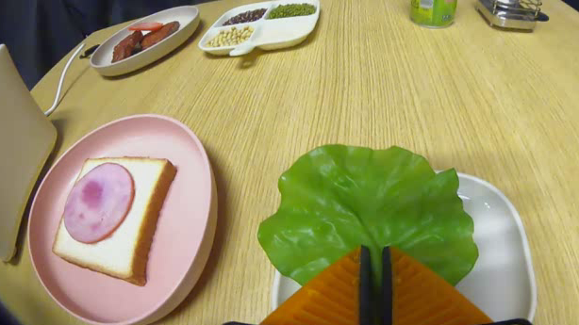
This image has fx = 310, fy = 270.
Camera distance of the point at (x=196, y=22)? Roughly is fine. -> I'd say 43 cm.
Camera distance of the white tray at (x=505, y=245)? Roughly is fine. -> I'd say 14 cm.
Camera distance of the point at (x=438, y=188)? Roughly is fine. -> I'd say 15 cm.
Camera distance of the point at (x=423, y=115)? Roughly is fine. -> I'd say 23 cm.
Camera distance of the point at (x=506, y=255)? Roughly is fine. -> I'd say 13 cm.
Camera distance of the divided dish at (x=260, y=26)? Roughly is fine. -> I'd say 38 cm.
